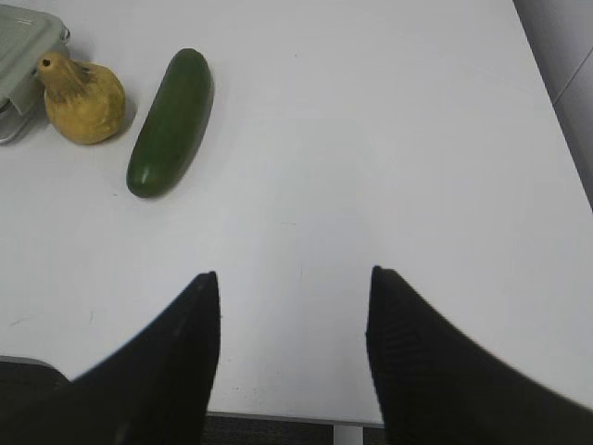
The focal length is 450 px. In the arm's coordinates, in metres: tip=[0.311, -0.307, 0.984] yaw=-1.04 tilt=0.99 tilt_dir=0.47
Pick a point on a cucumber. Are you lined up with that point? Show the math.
Cucumber: at (170, 120)
Where the gripper would land if lowered straight down: (260, 419)
Offset right in the picture ~ -0.087 m
Offset up in the picture ~ 0.239 m
Picture right, in the arm's axes = (cos(yaw), sin(yaw)) = (cos(-1.04), sin(-1.04)) = (0.506, -0.862)
Picture up, in the arm's axes = (-sin(yaw), cos(yaw)) = (0.862, 0.506)
Move = offset right * picture right + offset up * picture up = -0.087 * (0.506, -0.862) + 0.239 * (0.862, 0.506) = (0.162, 0.196) m
New position = tip + move = (0.311, -0.307) + (0.162, 0.196) = (0.473, -0.111) m
Length of the move = sqrt(0.162**2 + 0.196**2) = 0.254 m
Lined up (within 0.02 m)? 0.254 >= 0.02, so no
